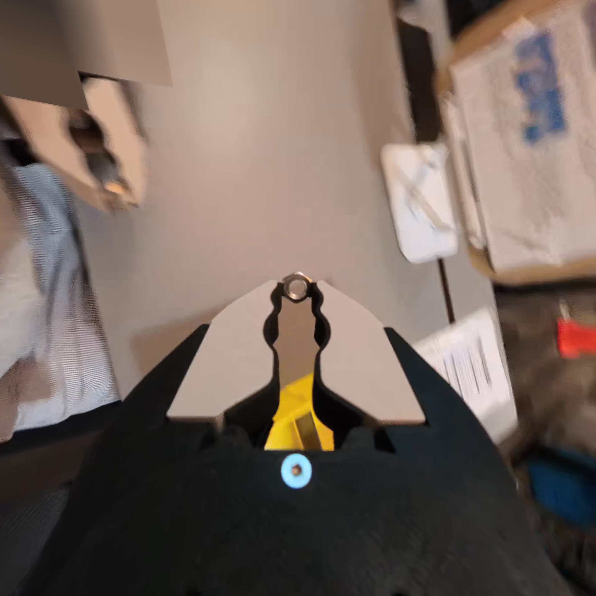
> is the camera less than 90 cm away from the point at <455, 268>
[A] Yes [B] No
A
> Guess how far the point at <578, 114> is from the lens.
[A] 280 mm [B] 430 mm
A
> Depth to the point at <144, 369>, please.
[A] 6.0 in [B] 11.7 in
B
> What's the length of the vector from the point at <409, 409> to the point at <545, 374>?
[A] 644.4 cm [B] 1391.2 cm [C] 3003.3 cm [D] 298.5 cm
D
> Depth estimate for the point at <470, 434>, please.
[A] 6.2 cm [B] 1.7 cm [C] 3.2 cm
A
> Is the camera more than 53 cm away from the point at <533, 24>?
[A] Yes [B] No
B
